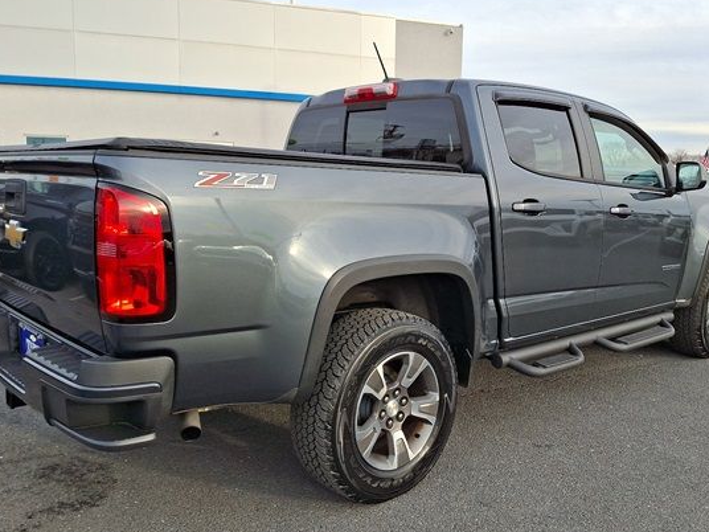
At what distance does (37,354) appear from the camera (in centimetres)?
255

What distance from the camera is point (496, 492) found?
3063 millimetres

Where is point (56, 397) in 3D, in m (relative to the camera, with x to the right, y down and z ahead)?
(-1.08, 0.48, 2.34)

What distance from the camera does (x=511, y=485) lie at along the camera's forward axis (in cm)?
314

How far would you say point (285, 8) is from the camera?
23404 mm

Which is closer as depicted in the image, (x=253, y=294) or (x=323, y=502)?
(x=253, y=294)

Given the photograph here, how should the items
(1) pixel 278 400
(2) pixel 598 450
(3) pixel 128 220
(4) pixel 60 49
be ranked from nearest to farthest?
(3) pixel 128 220, (1) pixel 278 400, (2) pixel 598 450, (4) pixel 60 49

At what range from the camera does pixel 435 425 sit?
311cm

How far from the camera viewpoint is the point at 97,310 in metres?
2.33

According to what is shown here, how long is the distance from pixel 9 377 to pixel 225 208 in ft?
4.16

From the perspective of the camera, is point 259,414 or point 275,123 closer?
point 259,414

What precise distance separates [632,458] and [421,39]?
24569mm

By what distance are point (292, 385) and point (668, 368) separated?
363cm

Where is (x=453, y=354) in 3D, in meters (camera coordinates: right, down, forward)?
(0.52, 0.46, 3.41)

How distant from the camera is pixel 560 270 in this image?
378 cm

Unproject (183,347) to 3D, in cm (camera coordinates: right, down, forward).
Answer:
(-62, 29, 235)

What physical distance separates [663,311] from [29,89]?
21105 millimetres

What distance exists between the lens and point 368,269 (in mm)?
2783

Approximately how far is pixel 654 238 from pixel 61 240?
376 cm

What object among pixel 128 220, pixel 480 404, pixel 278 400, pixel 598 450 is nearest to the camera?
pixel 128 220

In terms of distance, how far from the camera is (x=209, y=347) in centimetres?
240

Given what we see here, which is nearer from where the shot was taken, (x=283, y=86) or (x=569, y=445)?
(x=569, y=445)

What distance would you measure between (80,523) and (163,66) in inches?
849
